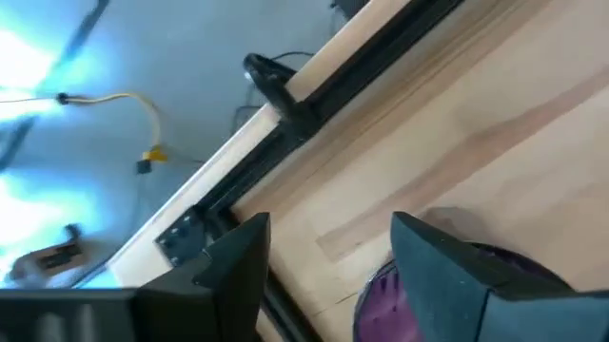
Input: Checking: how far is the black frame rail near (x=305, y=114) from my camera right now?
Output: Approximately 230 mm
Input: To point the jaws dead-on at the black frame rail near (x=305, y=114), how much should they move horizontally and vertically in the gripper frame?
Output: Left by 11 mm, up by 18 mm
